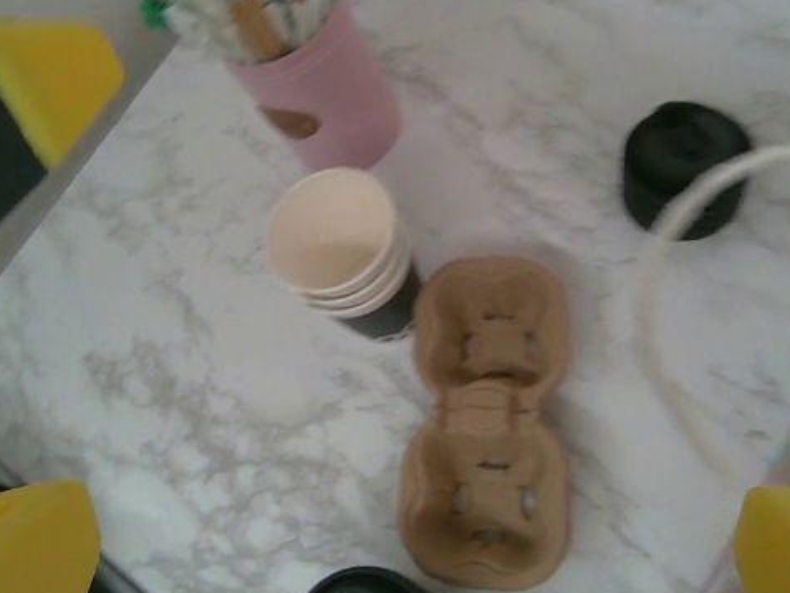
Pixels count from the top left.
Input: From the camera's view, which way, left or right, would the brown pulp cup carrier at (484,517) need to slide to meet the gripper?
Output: left
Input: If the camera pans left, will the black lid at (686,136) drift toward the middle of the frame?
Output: no
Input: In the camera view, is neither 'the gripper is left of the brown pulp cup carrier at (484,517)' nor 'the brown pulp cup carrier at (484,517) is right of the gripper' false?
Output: yes
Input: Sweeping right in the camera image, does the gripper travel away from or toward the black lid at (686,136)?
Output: toward
